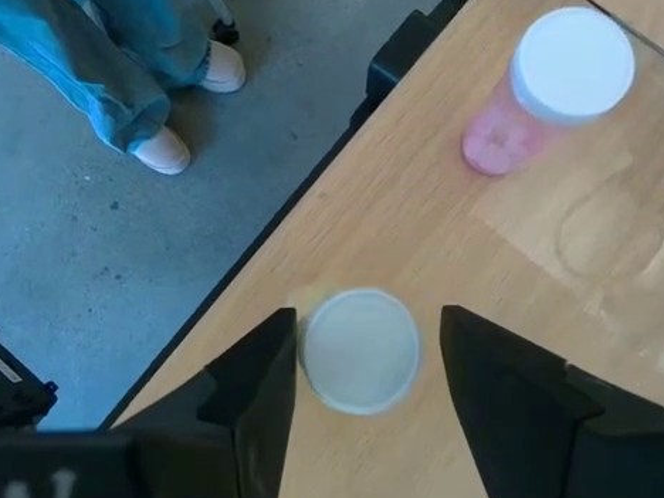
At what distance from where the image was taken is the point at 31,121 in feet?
3.78

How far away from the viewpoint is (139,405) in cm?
15.3

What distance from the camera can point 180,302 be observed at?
3.491 ft

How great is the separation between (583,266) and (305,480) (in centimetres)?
11.9

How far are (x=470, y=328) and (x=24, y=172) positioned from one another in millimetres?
1336

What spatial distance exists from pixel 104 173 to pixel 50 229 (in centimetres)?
19.0

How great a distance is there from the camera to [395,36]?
26.3 centimetres

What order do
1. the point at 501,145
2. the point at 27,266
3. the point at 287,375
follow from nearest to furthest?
the point at 287,375 < the point at 501,145 < the point at 27,266

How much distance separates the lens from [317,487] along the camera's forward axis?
15.0 centimetres

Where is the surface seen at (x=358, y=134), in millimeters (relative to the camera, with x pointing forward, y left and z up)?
(161, -9, 41)

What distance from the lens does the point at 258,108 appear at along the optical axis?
1.11m

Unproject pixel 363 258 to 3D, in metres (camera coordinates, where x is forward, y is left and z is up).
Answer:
(0.157, -0.011, -0.003)

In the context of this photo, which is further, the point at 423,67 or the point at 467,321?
the point at 423,67

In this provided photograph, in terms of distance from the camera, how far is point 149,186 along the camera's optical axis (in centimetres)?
111.1

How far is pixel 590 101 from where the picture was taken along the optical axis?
0.10 meters

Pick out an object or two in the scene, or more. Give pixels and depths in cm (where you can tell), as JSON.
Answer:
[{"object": "pale yellow bottle", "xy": [361, 352]}, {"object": "white cap", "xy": [545, 87], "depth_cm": 9.9}]

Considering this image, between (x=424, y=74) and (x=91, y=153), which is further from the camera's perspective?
(x=91, y=153)

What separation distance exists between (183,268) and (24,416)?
0.67 metres
